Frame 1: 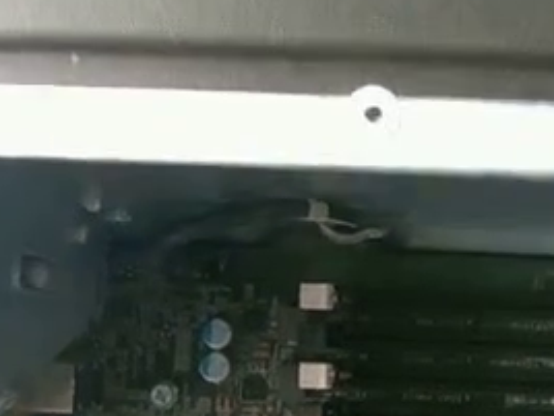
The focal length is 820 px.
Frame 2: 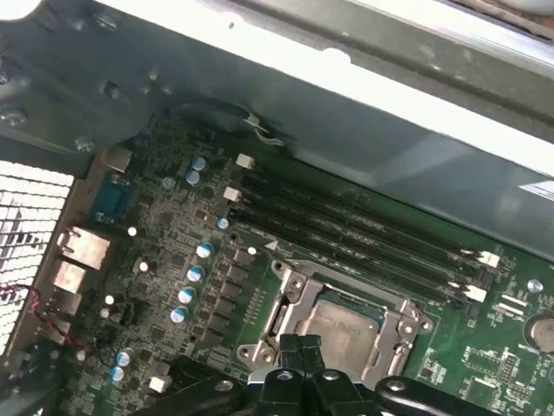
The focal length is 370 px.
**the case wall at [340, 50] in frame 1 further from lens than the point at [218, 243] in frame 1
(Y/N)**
N

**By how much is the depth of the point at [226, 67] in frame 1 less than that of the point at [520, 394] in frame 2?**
139 mm

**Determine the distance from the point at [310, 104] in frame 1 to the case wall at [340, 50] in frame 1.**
About 6 mm

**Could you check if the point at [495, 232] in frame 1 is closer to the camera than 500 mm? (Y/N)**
Y

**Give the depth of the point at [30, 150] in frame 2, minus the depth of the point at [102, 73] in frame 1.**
71 mm

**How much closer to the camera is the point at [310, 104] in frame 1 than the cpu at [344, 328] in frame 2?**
135 mm

